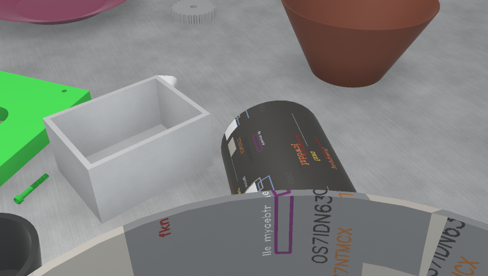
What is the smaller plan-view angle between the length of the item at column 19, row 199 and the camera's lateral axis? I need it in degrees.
66
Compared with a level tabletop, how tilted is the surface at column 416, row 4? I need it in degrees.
65
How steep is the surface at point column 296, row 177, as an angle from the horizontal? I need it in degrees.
11
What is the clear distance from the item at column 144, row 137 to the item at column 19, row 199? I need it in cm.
0.9
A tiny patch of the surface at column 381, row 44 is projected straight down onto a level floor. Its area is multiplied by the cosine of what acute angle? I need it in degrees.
65
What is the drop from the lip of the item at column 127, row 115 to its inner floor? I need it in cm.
4.6
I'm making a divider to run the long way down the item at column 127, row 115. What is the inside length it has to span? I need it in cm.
8.9
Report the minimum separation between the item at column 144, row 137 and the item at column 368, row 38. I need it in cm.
13.2
